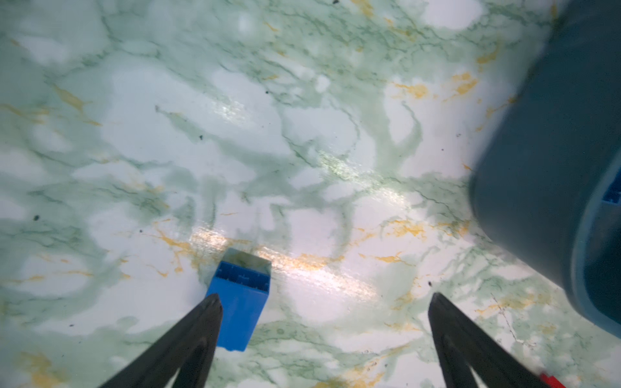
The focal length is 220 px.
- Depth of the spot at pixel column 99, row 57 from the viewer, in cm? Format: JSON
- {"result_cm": 10}
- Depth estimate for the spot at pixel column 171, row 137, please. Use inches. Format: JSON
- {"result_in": 4}
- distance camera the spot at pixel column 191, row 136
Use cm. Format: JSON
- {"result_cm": 11}
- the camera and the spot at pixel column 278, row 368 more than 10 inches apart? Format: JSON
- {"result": false}
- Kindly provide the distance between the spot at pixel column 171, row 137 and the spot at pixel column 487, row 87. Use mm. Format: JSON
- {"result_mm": 188}
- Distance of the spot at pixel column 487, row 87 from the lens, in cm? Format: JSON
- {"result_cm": 14}
